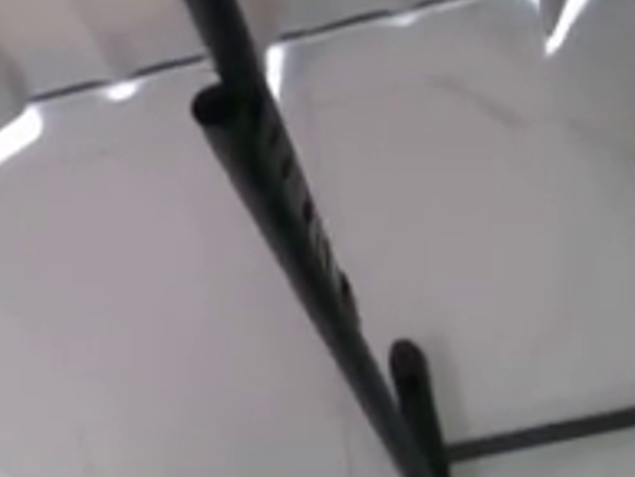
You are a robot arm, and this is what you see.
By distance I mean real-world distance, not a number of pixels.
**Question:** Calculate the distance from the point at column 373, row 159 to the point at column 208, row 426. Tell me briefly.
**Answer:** The distance is about 0.38 m.

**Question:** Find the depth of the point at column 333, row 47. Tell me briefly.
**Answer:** Looks like 1.41 m.

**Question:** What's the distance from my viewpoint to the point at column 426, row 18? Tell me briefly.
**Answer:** Roughly 1.40 m from the viewpoint.

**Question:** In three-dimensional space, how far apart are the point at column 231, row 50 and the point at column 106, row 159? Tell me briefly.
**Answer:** Straight line: 0.97 m.

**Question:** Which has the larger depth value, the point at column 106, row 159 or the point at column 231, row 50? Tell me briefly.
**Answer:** It's the point at column 106, row 159.

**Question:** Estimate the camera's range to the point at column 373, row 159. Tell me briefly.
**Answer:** The point at column 373, row 159 sits about 1.32 m away.

